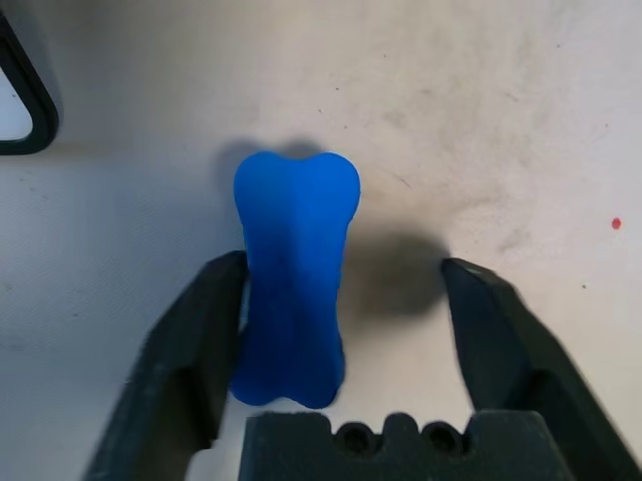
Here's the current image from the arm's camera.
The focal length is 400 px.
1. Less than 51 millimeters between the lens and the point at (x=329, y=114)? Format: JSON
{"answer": false}
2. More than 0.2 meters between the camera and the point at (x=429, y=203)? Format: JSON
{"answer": false}
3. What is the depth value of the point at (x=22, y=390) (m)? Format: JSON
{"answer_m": 0.14}
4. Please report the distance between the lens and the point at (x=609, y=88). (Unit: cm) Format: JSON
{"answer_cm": 12}
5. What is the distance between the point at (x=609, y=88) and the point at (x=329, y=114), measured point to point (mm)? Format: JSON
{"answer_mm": 87}
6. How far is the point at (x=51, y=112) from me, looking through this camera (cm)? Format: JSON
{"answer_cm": 11}
